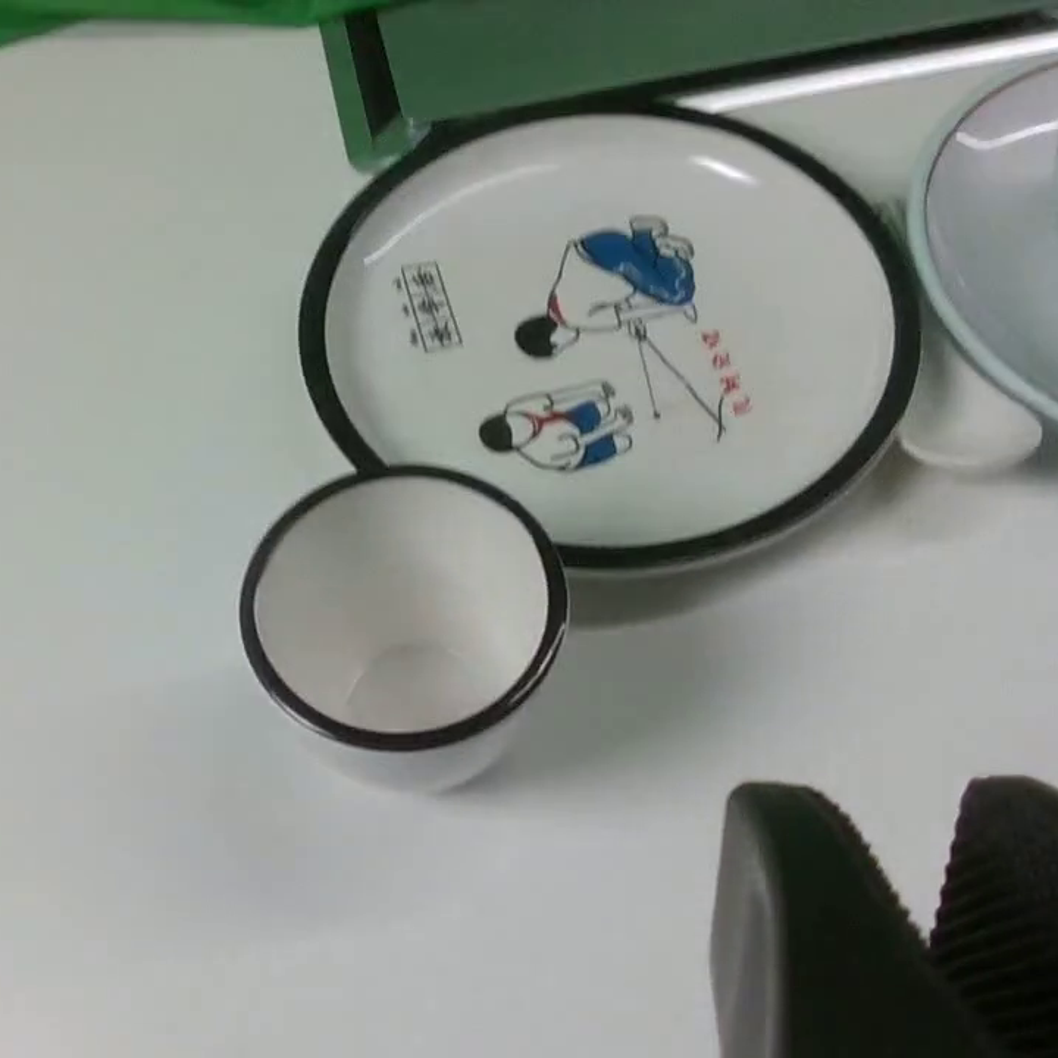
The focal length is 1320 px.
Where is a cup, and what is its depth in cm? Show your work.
Location: (401, 585)
Endpoints: (320, 755), (476, 480)
Size in pixels = √((476 - 320)² + (755 - 480)²) = 316 px
True size ≈ 7.8 cm
Distance from the camera = focal length · true size / size in pixels = 1320 · 7.8 / 316 = 32.6 cm
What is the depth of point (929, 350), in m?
0.419
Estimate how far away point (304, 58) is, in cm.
53.0
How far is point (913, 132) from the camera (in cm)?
48.0
